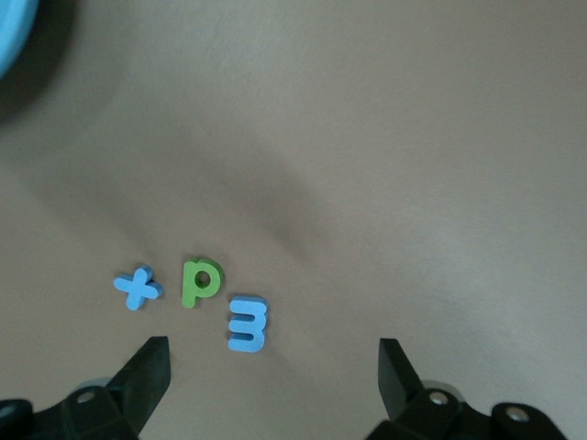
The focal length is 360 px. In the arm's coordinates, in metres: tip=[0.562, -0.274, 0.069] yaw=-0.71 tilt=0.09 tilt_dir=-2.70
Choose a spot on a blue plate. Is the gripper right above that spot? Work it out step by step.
Blue plate: pixel (16, 34)
Where the gripper would land: (285, 298)
Offset right in the image ≈ -0.136 m
Offset up in the image ≈ 0.158 m
Image right, in the arm's axes = (cos(yaw), sin(yaw)) = (cos(-0.71), sin(-0.71)) = (0.758, -0.652)
Image up, in the arm's axes = (-sin(yaw), cos(yaw)) = (0.652, 0.758)
Move = offset right * image right + offset up * image up = -0.136 * (0.758, -0.652) + 0.158 * (0.652, 0.758) = (0.000, 0.208) m
New position = tip + move = (0.562, -0.274) + (0.000, 0.208) = (0.562, -0.066) m
Distance to move = sqrt(0.000^2 + 0.208^2) = 0.208 m
Lined up (within 0.02 m)? 0.208 >= 0.02, so no
